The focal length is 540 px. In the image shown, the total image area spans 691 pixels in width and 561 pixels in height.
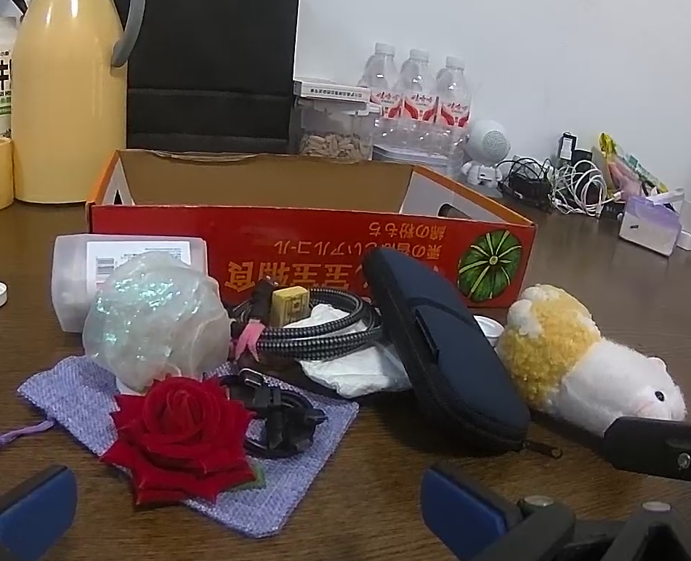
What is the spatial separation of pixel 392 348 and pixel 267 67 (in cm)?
53.3

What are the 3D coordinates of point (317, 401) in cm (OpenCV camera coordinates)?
(-1.3, 6.0, 26.4)

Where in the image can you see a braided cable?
[325, 329]

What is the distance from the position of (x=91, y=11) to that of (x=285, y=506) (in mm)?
547

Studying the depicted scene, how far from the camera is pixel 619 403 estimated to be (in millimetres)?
254

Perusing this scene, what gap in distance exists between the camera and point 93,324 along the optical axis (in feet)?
0.71

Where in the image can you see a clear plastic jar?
[123,264]

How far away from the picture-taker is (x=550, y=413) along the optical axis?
11.09 inches

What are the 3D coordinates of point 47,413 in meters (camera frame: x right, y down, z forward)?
(-0.133, 0.059, 0.212)

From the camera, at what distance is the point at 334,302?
32.6 cm

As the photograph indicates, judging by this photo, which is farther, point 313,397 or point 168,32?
point 168,32

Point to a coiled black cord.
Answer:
[274, 418]

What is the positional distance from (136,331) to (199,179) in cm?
35.1

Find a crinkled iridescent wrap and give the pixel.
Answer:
[150,323]

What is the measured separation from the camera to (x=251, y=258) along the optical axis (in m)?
0.35

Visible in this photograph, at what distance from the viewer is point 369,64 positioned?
0.84 meters

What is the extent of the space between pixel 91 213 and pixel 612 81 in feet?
3.46

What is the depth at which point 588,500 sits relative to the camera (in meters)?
0.23

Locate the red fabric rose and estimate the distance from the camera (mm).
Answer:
(184, 432), 186 mm

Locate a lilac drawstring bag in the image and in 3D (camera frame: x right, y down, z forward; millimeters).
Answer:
[296, 461], at (-20, 77, 221)

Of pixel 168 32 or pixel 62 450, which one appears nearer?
pixel 62 450

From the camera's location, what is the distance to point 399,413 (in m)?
0.27

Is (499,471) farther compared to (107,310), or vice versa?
(499,471)
